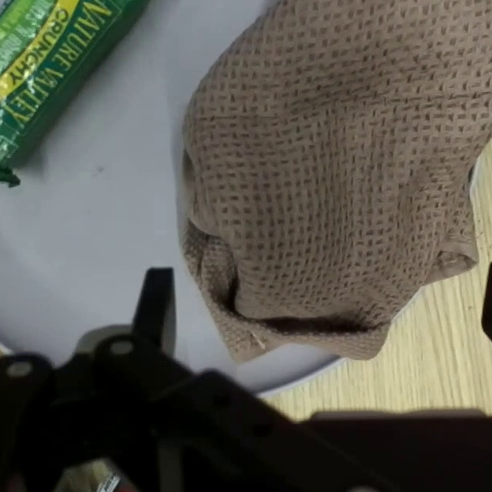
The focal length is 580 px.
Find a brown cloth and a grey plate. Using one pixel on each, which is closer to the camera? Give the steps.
Brown cloth: at (359, 95), depth ≈ 21.6 cm
Grey plate: at (36, 253), depth ≈ 27.2 cm
Comparison: 21.6 < 27.2
Answer: brown cloth
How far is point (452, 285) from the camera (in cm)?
28.4
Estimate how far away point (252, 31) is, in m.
0.208
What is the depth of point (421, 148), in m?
0.210
